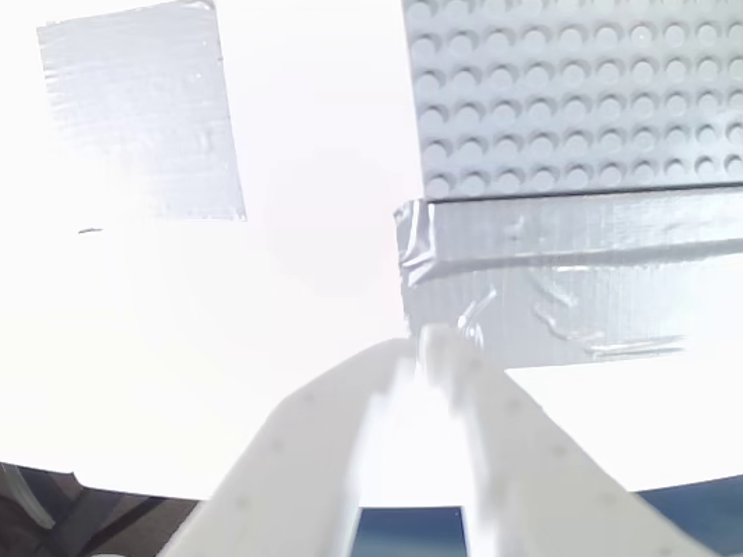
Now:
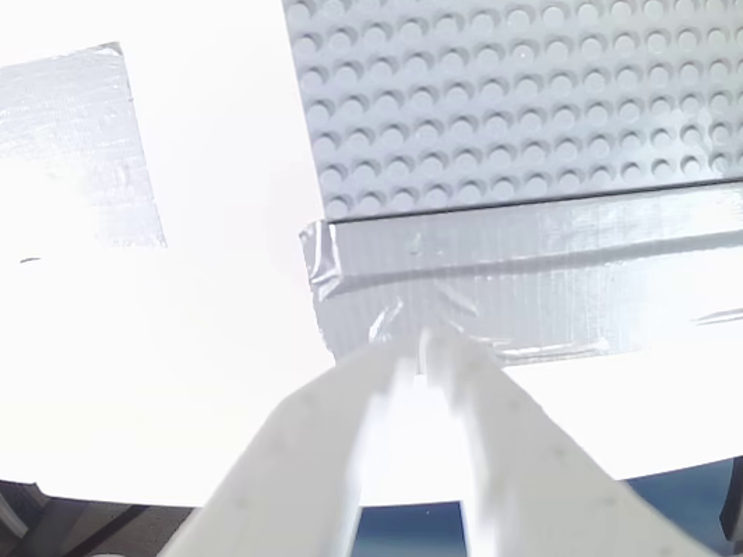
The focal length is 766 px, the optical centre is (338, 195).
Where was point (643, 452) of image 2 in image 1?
[713, 458]
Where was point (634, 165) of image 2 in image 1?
[738, 158]
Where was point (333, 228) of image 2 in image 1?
[431, 208]
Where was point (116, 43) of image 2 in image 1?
out of view
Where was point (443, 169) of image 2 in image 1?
[553, 150]
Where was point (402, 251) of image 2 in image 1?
[503, 236]
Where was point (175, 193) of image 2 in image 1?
[261, 162]
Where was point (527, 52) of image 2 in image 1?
[645, 34]
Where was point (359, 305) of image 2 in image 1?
[451, 292]
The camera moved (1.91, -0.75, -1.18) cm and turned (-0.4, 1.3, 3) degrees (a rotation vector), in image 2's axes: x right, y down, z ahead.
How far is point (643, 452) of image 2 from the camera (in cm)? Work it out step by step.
Same point in image 1: (713, 458)
Lens distortion: too large to triangulate
Estimated depth ≈ 20.7 cm
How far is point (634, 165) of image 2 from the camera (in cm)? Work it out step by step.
Same point in image 1: (738, 158)
Lens distortion: too large to triangulate
Estimated depth ≈ 16.9 cm
